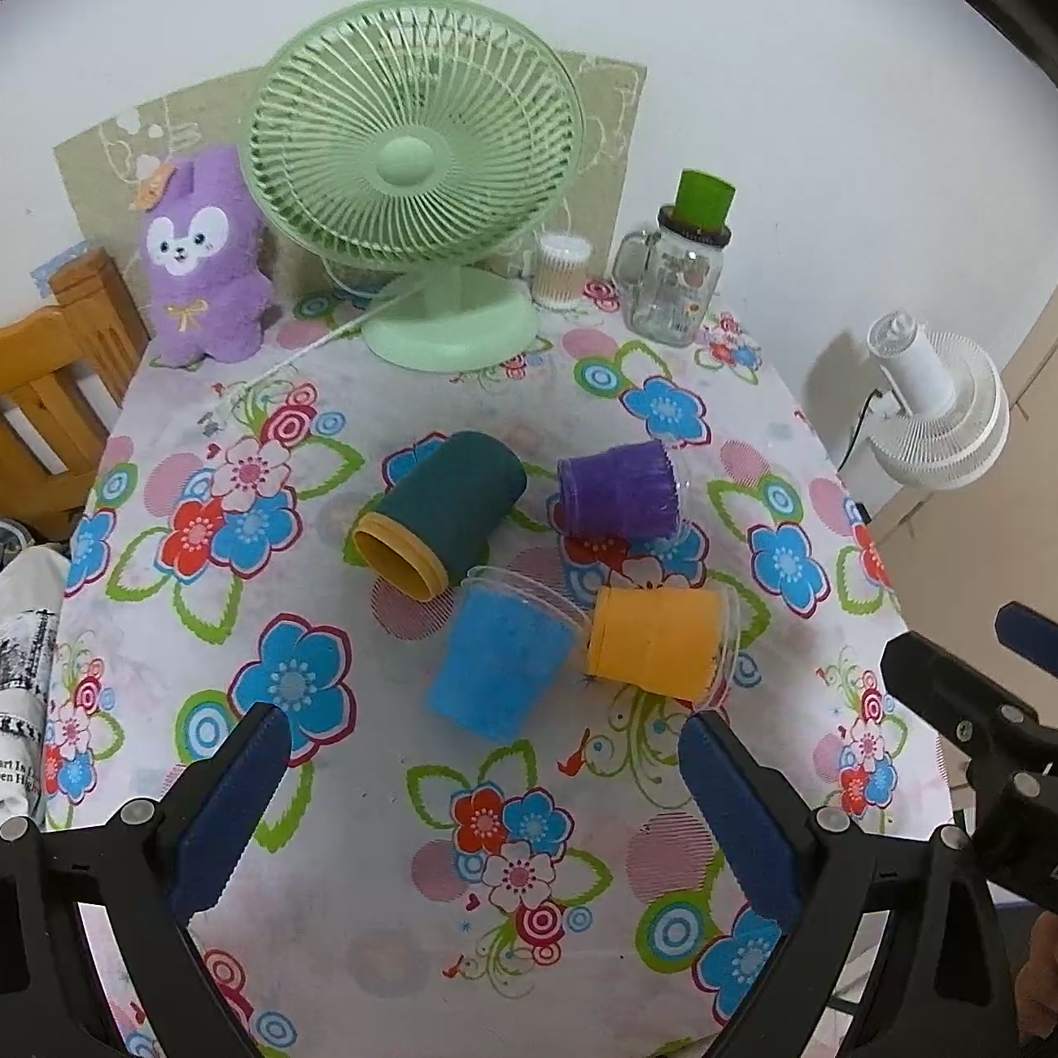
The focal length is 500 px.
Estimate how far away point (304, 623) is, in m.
0.313
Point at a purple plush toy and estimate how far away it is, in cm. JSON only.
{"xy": [212, 291], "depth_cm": 36.5}
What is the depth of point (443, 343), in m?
0.421
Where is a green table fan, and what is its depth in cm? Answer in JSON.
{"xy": [343, 170], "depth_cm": 22.2}
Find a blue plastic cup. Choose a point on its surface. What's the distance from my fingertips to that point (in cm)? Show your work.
Where the fingertips would meet: at (480, 697), depth ≈ 13.1 cm
Blue plastic cup: at (515, 630), depth ≈ 24.9 cm
Ahead = object depth − fingertip depth = 24.9 − 13.1 = 11.8 cm
Right of the fingertips ≈ 1.7 cm
Down from the fingertips ≈ -0.3 cm
Straight-line distance = √(ahead² + right² + down²) = √(11.8² + 1.7² + (-0.3)²) = 11.9 cm
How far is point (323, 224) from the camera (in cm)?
26.4
